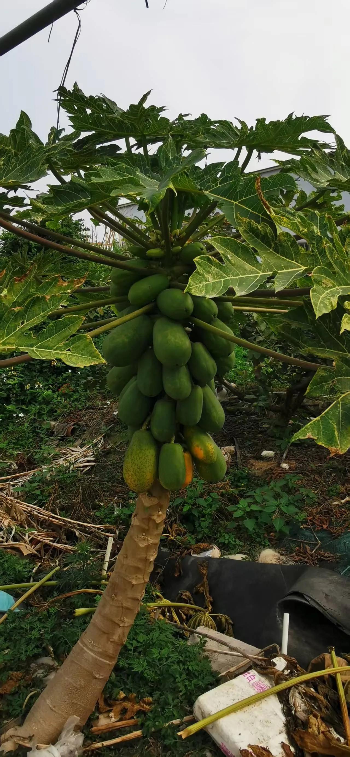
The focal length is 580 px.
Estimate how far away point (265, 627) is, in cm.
257.5
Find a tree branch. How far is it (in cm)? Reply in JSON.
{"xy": [257, 347], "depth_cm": 168.4}
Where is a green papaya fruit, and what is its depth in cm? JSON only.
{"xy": [140, 462], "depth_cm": 179.7}
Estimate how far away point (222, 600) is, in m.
2.834
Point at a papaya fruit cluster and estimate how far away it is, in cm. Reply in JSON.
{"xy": [168, 377], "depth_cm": 173.8}
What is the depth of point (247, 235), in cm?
147.4
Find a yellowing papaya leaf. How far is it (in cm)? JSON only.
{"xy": [227, 270], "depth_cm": 144.4}
